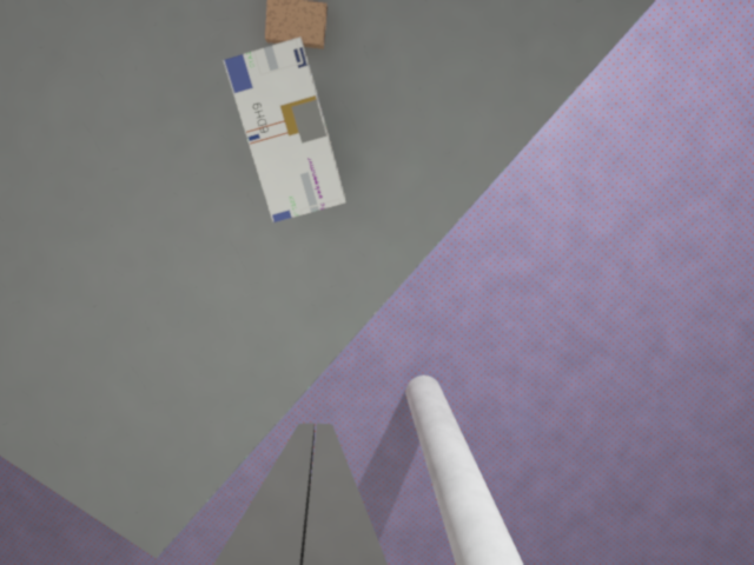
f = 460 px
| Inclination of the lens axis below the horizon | 77 deg |
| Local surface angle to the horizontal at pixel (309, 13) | 0 deg |
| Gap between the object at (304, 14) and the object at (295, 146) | 30 millimetres |
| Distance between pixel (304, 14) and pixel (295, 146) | 184 millimetres |
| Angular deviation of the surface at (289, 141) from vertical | 90 deg |
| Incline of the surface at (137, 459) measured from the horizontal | 0 deg |
